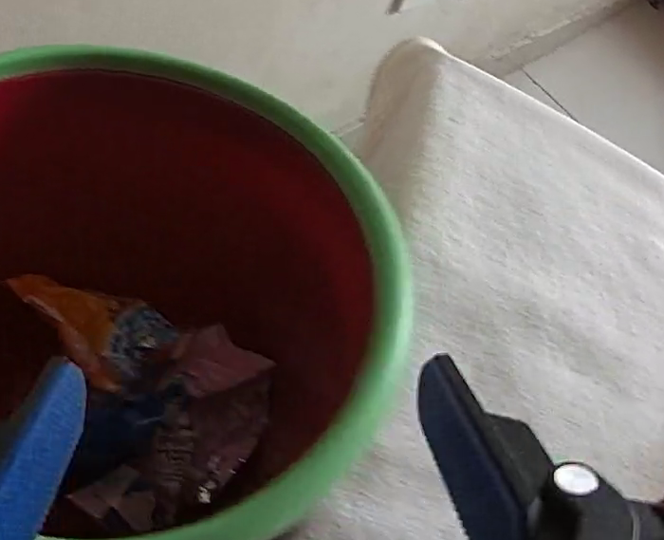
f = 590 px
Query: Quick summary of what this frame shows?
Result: A gripper is over a green-rimmed bin with a dark red interior holding crumpled wrappers, next to a white cloth-covered surface.
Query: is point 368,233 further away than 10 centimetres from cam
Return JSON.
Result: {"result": true}
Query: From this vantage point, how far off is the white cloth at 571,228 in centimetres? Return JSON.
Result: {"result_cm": 34.1}
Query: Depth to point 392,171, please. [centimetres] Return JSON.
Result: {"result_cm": 33.3}
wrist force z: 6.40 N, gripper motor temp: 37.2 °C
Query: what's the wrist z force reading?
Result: 6.40 N
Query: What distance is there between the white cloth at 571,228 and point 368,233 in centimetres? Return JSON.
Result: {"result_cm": 16.7}
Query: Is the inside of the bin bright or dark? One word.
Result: Dark
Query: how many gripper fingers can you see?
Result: Two gripper fingers are visible.
